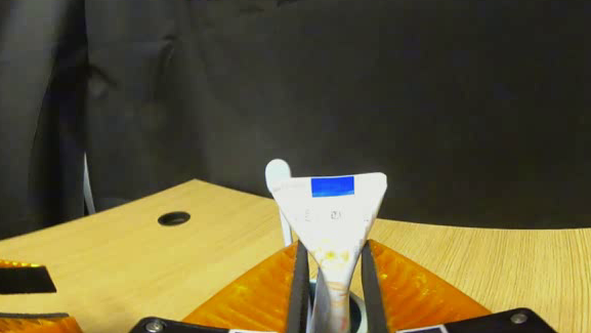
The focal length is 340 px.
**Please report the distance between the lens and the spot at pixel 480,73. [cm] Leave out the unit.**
23.5

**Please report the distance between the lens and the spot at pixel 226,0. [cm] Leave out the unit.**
40.1

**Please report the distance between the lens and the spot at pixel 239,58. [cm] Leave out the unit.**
43.3

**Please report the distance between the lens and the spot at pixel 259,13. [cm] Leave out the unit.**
37.2

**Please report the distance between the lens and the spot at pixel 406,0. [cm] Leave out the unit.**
24.6

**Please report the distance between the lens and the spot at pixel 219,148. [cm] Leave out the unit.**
56.1

